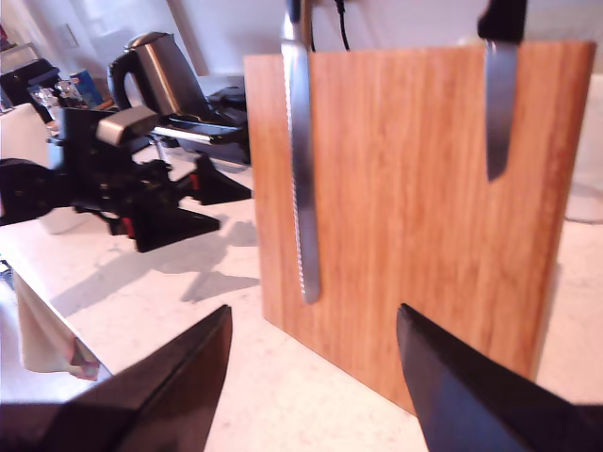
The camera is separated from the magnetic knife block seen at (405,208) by 0.31 m.
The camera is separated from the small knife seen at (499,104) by 0.24 m.
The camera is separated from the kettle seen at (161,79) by 1.00 m.
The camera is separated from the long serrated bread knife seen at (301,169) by 0.36 m.
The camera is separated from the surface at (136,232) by 0.42 m.
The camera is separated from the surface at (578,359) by 0.36 m.
